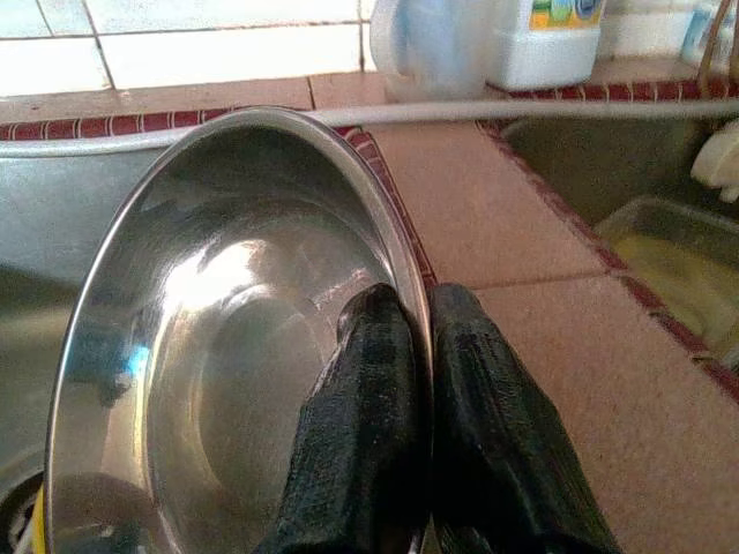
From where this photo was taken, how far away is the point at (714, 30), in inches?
14.1 in or so.
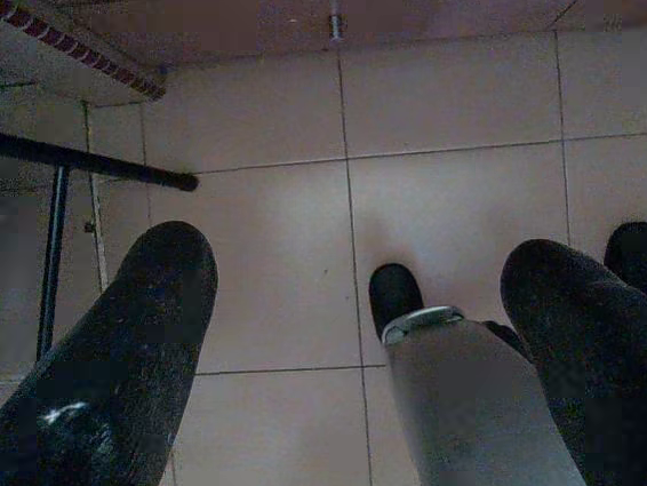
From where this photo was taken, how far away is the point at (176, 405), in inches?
3.1 in or so.
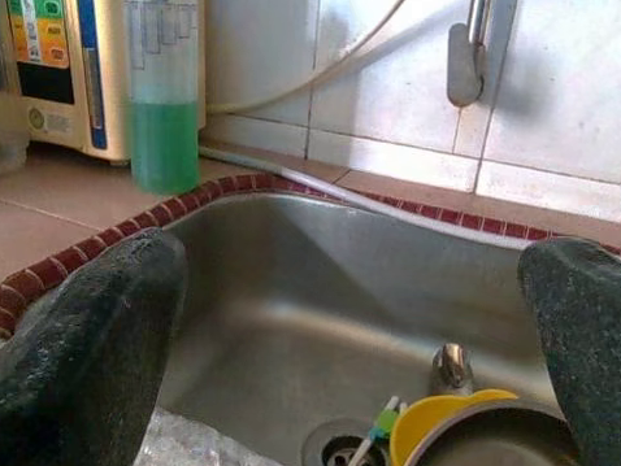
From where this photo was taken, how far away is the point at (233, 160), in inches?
21.9 in or so.
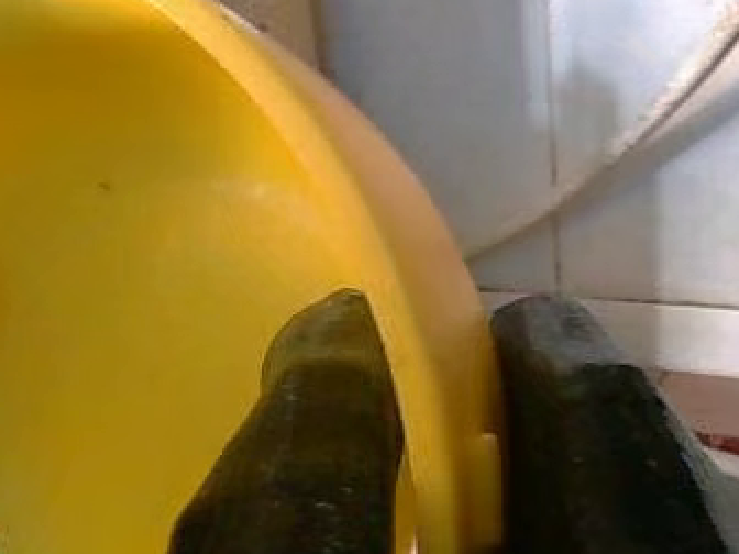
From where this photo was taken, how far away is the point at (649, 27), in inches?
16.7 in or so.
